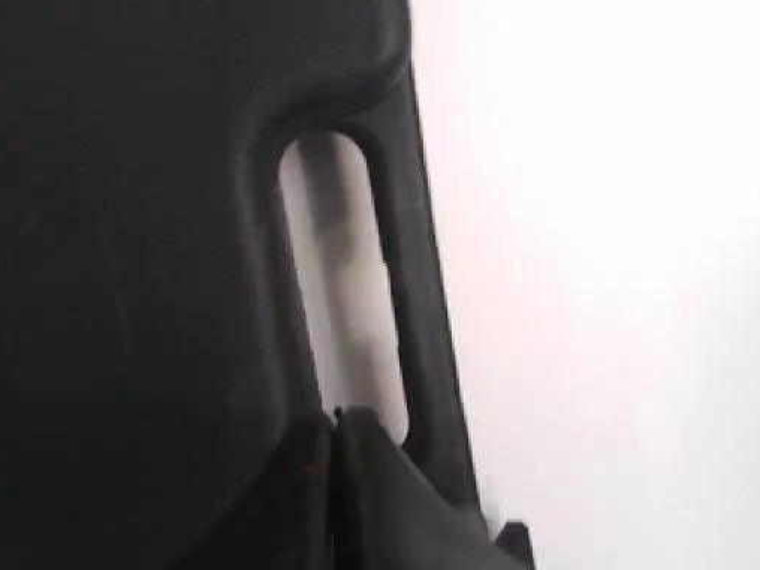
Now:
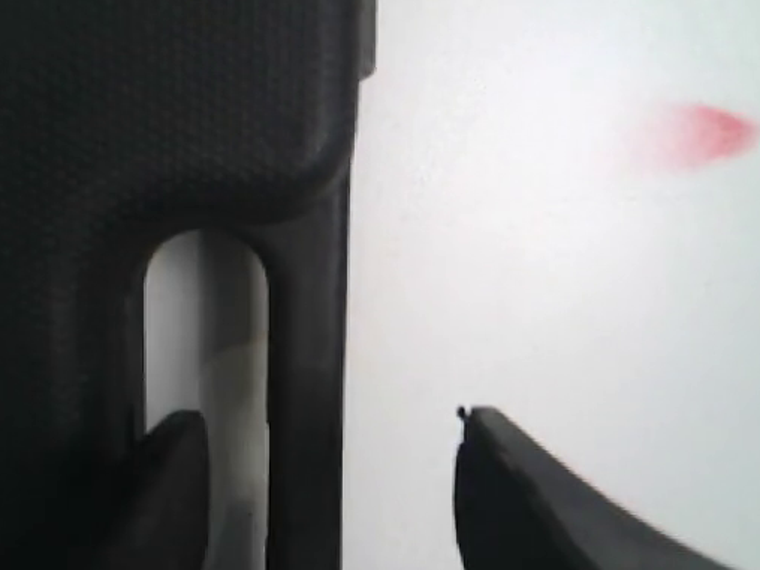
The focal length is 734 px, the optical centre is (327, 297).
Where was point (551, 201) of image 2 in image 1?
out of view
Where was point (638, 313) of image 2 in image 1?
out of view
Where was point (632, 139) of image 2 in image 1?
out of view
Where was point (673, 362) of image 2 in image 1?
out of view
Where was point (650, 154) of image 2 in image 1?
out of view
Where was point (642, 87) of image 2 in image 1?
out of view
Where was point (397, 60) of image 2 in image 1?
out of view
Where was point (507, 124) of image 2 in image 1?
out of view
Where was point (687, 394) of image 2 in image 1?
out of view
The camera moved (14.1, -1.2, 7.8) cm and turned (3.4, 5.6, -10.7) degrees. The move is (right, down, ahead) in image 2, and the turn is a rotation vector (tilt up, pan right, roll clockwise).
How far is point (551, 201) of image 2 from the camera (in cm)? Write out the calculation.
Same point in image 1: out of view, so can't triangulate
Depth ≈ 16.3 cm
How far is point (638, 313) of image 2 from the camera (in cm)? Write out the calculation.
Same point in image 1: out of view, so can't triangulate
Depth ≈ 16.9 cm
